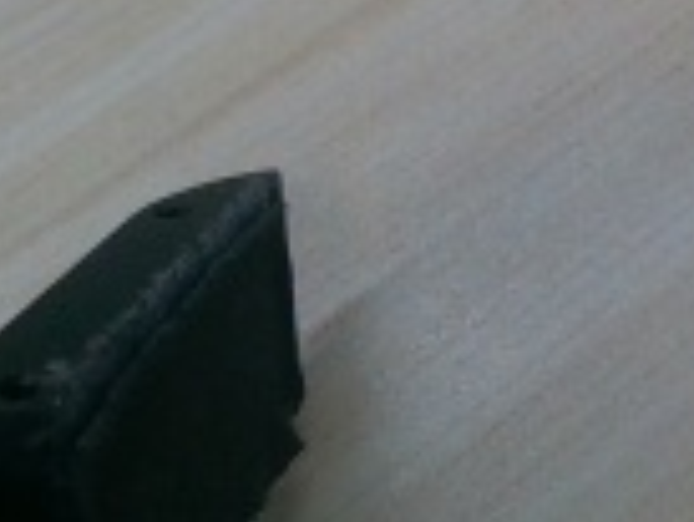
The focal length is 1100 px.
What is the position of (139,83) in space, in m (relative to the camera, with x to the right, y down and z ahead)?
(-0.022, -0.020, 0.131)

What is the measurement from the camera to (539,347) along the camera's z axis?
108 millimetres

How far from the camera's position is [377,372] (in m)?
0.111

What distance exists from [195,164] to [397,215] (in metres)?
0.023

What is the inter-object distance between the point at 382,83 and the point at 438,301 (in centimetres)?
2.7

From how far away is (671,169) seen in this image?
0.367 feet

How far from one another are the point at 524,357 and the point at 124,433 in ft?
0.153

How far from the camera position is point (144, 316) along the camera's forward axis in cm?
7.6

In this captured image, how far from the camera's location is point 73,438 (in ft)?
0.225

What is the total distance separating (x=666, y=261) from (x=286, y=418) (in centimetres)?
4.0

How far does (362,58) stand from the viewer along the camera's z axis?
12.6cm

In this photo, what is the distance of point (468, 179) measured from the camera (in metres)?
0.117

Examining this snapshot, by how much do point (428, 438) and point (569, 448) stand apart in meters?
0.014

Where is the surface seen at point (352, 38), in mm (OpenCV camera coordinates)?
(1, -25, 127)

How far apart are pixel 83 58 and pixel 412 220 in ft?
0.146

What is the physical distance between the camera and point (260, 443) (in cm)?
9.8

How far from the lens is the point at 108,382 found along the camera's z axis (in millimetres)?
72

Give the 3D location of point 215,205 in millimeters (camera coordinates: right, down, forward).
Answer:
(-9, -4, 89)
